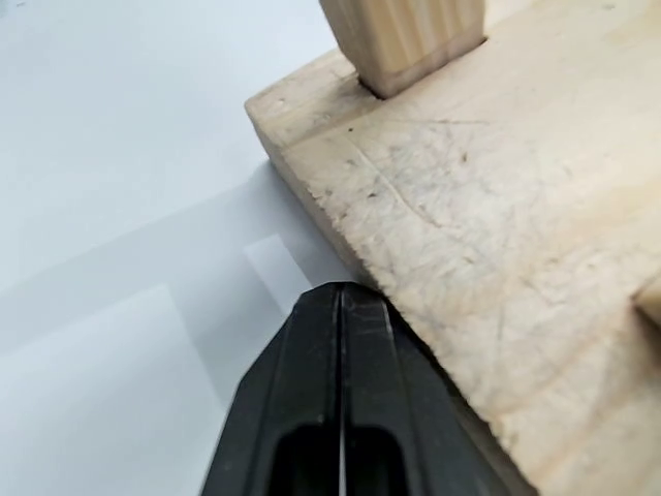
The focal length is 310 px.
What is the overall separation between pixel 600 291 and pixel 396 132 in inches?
2.46

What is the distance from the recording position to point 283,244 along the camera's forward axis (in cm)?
11.2

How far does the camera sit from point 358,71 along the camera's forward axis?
3.89 inches

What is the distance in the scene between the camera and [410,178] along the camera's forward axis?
0.082m

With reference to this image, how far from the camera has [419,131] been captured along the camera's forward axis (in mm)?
87

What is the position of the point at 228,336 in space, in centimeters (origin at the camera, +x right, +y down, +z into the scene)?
(-3.5, 2.1, 10.0)

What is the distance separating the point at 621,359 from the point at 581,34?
3.86 inches

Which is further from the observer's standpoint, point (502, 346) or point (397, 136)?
point (397, 136)

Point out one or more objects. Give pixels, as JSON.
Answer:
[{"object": "light wooden leg", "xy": [408, 35]}, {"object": "smooth white table", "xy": [124, 154]}]

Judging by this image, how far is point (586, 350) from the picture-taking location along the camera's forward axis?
6.1cm

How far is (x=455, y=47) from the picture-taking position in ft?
0.308

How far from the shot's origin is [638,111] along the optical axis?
0.261 ft

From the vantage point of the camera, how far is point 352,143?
9.1cm

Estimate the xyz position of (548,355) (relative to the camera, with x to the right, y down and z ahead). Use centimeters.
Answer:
(4.1, 1.7, 6.1)

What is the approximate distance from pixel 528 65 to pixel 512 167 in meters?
0.038

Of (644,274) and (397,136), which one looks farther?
(397,136)

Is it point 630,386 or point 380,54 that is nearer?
point 630,386

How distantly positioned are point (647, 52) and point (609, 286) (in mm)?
79
